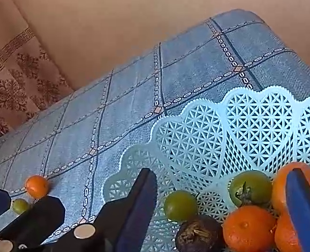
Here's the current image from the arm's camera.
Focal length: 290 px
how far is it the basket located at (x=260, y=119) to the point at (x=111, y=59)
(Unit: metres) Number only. 1.134
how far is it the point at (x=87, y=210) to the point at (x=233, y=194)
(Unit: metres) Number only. 0.216
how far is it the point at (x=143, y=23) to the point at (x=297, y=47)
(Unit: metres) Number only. 0.725
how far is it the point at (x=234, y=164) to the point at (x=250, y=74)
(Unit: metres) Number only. 0.149
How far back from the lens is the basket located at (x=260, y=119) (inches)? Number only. 10.2
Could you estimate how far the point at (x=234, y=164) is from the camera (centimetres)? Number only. 27.1
